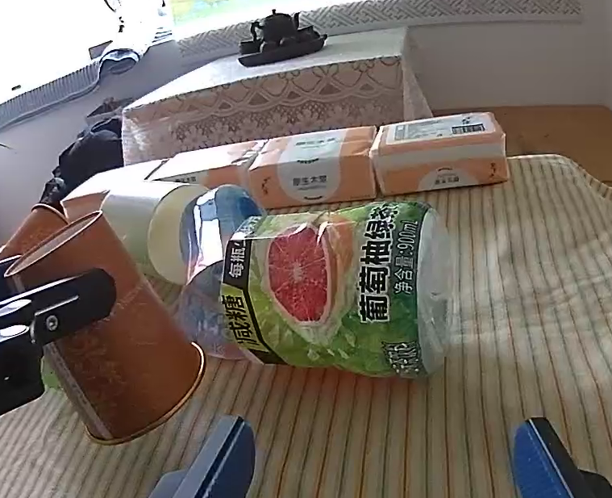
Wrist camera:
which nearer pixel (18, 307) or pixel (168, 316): Pixel (18, 307).
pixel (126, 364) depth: 197 mm.
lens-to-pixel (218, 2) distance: 1704 mm.
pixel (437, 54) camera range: 1649 mm.
